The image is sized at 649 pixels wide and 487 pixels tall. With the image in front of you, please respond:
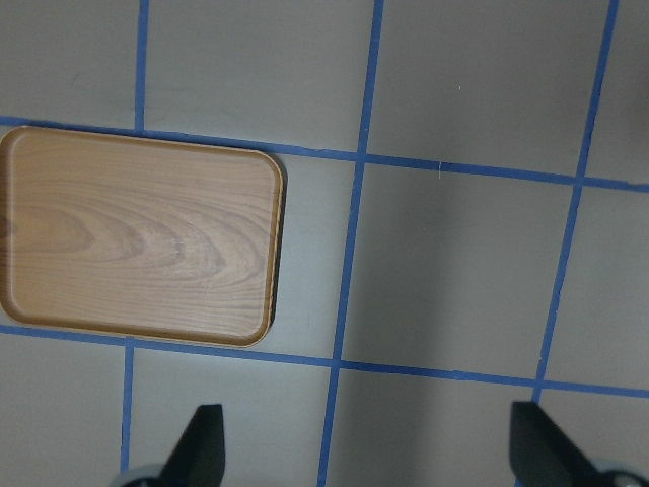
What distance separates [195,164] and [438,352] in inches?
13.76

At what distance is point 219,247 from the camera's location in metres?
0.527

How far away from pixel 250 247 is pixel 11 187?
0.271 m

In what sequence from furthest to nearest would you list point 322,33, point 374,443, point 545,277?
1. point 374,443
2. point 545,277
3. point 322,33

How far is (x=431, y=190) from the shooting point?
0.518 m

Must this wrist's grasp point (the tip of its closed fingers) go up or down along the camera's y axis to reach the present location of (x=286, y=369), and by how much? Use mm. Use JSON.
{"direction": "down", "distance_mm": 91}

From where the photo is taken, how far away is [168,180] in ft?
1.690

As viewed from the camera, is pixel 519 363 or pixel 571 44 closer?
pixel 571 44

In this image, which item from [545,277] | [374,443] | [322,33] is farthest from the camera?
[374,443]

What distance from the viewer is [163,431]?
1.856ft

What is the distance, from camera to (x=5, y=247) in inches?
20.68

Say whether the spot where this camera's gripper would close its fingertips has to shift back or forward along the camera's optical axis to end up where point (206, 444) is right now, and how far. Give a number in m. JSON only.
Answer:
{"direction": "back", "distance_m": 0.033}

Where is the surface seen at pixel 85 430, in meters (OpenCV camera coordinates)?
(-0.294, 0.228, 0.566)

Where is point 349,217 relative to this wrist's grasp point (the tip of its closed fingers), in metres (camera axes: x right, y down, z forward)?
(0.011, -0.086, 0.363)

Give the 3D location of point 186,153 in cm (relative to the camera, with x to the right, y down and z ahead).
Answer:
(-15.6, -9.7, 51.1)

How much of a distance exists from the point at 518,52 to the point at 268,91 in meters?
0.268

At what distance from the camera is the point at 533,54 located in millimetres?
494

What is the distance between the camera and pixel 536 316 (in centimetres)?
54.1

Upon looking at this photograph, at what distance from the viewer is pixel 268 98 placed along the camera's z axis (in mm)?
503

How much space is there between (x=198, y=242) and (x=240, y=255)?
0.049 meters

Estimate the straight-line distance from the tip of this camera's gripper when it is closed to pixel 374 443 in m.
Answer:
0.450

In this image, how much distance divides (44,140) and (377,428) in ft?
1.643

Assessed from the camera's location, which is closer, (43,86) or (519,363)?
(43,86)

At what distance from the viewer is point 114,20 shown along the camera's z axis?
490 millimetres

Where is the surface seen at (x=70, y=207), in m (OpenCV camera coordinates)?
(-0.287, -0.039, 0.520)

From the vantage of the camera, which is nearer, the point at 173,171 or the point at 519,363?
the point at 173,171

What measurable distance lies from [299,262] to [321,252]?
2.8cm
